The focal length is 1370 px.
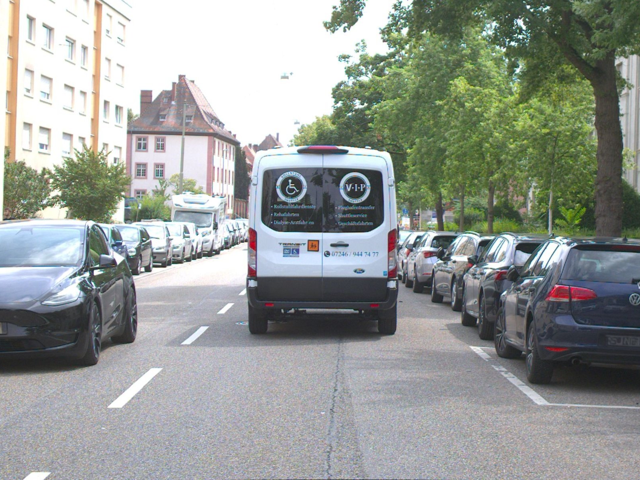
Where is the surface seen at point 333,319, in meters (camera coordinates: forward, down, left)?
(18.20, 1.04, -0.17)

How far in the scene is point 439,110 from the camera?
61.7m

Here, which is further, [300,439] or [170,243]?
[170,243]

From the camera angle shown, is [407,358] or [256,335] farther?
[256,335]

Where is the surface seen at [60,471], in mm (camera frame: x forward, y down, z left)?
(8549, 1431, 1614)

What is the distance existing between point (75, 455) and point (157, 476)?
979mm

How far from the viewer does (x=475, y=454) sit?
922 cm

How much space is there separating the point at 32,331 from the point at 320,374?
3095mm

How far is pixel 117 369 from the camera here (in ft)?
47.1

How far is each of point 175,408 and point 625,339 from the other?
4.17m

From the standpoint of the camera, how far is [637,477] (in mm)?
8654

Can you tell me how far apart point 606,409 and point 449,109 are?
47361 mm

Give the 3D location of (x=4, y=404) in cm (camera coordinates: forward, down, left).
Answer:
(1176, 140, 270)

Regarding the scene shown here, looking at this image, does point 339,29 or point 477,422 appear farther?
point 339,29

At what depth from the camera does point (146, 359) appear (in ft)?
50.0

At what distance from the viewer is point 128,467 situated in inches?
340

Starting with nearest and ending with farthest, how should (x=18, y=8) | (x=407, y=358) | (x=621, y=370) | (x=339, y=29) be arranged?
(x=621, y=370), (x=407, y=358), (x=339, y=29), (x=18, y=8)

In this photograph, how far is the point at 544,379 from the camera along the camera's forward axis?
517 inches

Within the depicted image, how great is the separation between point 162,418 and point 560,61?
28.9m

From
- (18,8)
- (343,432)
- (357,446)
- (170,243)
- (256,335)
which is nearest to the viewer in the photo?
(357,446)

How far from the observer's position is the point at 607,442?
10068 millimetres

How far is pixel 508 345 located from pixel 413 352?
1115mm

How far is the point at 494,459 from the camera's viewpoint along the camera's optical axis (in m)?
9.06
